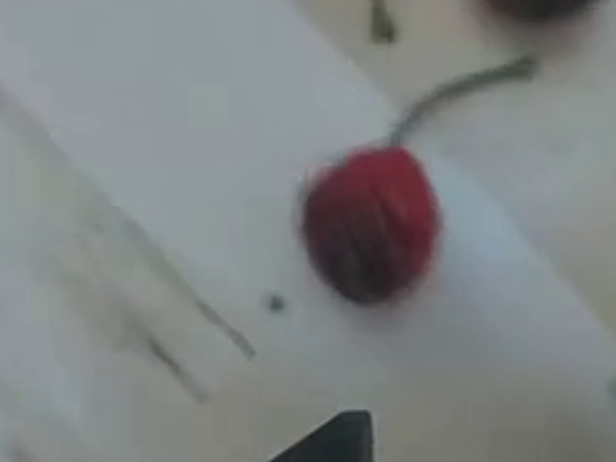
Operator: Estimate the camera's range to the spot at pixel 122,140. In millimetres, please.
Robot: It's about 141 millimetres away.
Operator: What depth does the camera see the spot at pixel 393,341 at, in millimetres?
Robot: The depth is 130 millimetres.
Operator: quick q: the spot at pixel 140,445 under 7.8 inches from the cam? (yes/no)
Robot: Yes
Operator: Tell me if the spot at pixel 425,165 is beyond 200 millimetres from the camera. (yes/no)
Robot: No
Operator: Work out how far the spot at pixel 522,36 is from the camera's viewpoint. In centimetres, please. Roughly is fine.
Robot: Estimated at 13 centimetres.
